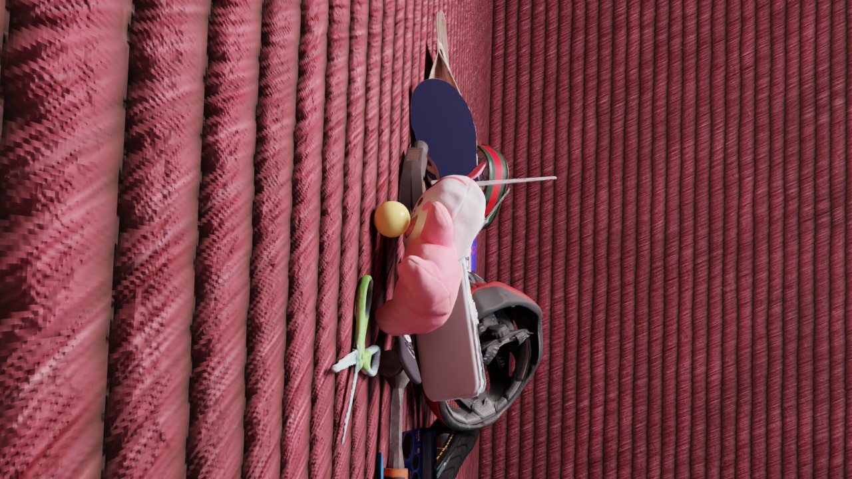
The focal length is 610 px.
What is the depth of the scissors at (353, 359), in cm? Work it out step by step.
Edges: (370, 276), (341, 443)
Physical size across the line of sight ≈ 16.8 cm
Size in the image = √((370 - 341)² + (443 - 276)²) = 169 px
Depth = focal length · physical size / size in the image = 610 · 16.8 / 169 = 60.6 cm
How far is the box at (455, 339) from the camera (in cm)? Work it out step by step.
Edges: (460, 262), (478, 395)
Physical size across the line of sight ≈ 17.5 cm
Size in the image = √((478 - 460)² + (395 - 262)²) = 134 px
Depth = focal length · physical size / size in the image = 610 · 17.5 / 134 = 79.7 cm
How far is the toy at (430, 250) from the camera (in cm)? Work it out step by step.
Edges: (458, 175), (401, 335)
Physical size across the line of sight ≈ 19.7 cm
Size in the image = √((458 - 401)² + (335 - 175)²) = 170 px
Depth = focal length · physical size / size in the image = 610 · 19.7 / 170 = 70.7 cm
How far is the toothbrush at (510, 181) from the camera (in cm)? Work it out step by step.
Edges: (475, 182), (557, 178)
Physical size across the line of sight ≈ 12.0 cm
Size in the image = √((557 - 475)² + (182 - 178)²) = 82 px
Depth = focal length · physical size / size in the image = 610 · 12.0 / 82 = 89.3 cm
